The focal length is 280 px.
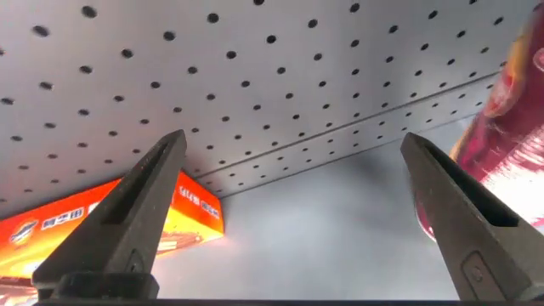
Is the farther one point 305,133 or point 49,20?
point 305,133

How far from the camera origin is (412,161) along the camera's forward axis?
11.1cm

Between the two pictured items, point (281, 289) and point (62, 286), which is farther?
point (281, 289)

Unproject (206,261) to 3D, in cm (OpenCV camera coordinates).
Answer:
(-6.4, 10.4, 27.9)

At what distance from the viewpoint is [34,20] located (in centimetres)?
12.5

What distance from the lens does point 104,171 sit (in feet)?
0.730

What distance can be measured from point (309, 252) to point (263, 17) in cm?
20.1

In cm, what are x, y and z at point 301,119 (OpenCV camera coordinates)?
(2.4, -3.0, 22.4)

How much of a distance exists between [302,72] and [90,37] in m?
0.118

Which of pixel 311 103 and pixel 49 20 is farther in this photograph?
pixel 311 103

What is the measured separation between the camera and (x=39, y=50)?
0.135 metres

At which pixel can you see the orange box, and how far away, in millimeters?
(51, 228), 213 millimeters

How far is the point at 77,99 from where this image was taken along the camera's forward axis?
6.40 inches

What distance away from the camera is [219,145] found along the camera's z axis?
229mm

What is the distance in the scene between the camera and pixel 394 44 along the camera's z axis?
182mm

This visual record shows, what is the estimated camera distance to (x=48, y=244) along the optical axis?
0.208 m

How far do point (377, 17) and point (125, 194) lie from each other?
0.529ft

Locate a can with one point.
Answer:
(510,135)

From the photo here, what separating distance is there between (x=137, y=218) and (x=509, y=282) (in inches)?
3.87
